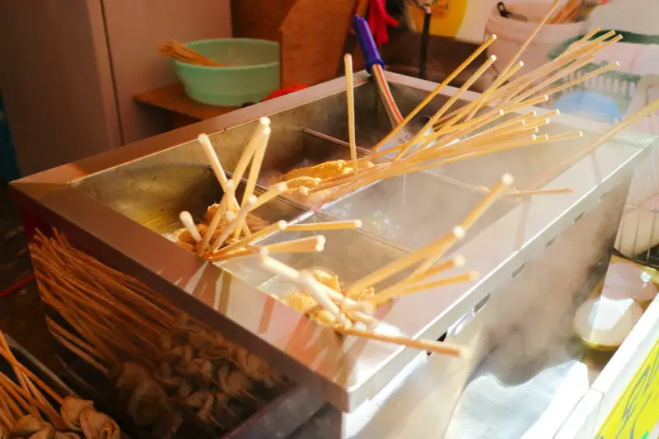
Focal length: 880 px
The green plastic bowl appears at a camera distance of 1.9 m.
